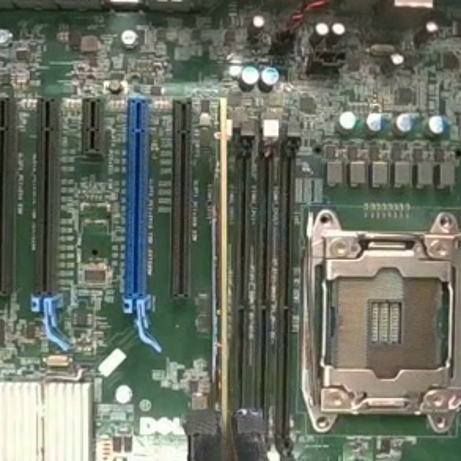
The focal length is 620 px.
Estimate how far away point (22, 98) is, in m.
0.29
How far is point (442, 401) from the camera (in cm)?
28.5
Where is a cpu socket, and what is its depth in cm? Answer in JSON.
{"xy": [386, 293], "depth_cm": 28.7}
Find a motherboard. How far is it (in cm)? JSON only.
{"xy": [239, 195], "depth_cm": 28.7}
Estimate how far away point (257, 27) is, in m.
0.28
